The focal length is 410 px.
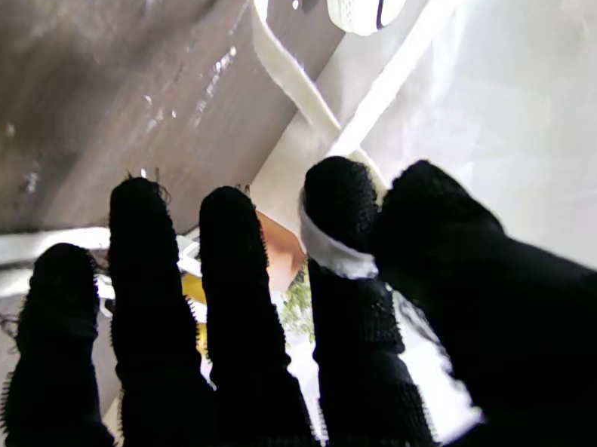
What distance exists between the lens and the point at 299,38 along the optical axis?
0.305 metres

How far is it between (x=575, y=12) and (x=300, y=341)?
1.601 feet

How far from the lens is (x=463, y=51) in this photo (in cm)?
51.0

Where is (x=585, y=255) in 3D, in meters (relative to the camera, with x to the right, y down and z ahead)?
(0.310, 0.035, 0.503)

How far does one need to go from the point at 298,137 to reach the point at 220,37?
13.52 inches

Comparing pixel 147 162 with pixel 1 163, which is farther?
pixel 147 162

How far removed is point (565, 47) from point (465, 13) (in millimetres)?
116

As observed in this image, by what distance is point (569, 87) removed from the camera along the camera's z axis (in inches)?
20.12

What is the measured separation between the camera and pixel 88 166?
120 millimetres

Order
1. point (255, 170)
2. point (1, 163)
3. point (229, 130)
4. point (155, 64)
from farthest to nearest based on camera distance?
point (255, 170)
point (229, 130)
point (155, 64)
point (1, 163)

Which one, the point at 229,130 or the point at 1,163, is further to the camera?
the point at 229,130

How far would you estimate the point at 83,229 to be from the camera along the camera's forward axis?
0.466 ft

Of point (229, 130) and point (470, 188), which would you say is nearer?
point (229, 130)

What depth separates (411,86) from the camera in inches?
20.12

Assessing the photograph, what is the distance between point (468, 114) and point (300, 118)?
0.634 ft

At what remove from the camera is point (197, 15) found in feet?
0.440

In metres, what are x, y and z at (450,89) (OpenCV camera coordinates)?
(0.173, -0.157, 0.512)

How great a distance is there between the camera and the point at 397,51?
0.505 meters

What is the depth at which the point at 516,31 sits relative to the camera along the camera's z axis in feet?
1.678

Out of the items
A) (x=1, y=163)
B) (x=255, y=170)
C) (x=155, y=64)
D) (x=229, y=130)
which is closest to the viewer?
(x=1, y=163)

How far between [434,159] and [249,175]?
218mm

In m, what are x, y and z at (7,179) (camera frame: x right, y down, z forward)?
(-0.067, -0.010, 0.086)

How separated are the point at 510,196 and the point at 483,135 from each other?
7.6cm
